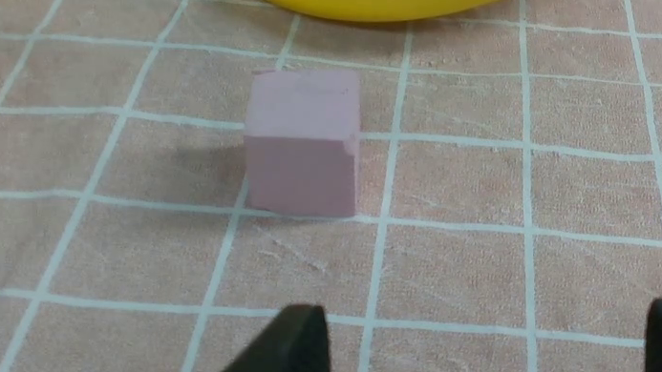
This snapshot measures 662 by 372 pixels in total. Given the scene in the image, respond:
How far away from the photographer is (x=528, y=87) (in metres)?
0.333

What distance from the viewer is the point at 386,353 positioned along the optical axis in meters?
0.253

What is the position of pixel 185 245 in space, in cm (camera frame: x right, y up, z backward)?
(-4.5, -1.9, -28.4)

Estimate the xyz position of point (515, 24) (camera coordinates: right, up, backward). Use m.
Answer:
(0.079, 0.069, -0.362)

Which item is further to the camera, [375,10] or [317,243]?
[375,10]

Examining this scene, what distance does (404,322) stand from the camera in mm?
259

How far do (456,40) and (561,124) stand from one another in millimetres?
64

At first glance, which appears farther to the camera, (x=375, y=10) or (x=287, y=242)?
(x=375, y=10)

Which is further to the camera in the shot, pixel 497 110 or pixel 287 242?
pixel 497 110

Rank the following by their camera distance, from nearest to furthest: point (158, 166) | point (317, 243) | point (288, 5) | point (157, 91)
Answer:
1. point (317, 243)
2. point (158, 166)
3. point (157, 91)
4. point (288, 5)

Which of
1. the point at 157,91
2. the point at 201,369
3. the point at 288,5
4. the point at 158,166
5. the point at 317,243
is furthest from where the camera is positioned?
the point at 288,5

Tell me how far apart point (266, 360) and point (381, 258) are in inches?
7.00

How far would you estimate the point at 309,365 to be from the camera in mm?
105

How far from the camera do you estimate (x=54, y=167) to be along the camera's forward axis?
311 mm

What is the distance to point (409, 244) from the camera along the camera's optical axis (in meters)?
0.280

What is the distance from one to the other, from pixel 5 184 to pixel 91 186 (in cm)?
2.7

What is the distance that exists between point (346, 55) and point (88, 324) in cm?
14.6

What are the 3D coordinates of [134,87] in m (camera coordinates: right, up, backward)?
(-0.073, 0.038, -0.340)

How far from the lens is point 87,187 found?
11.95 inches

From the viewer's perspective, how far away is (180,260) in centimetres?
28.0

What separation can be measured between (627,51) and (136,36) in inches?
7.92

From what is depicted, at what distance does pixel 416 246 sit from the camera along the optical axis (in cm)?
28.0

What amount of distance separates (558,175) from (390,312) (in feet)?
0.274
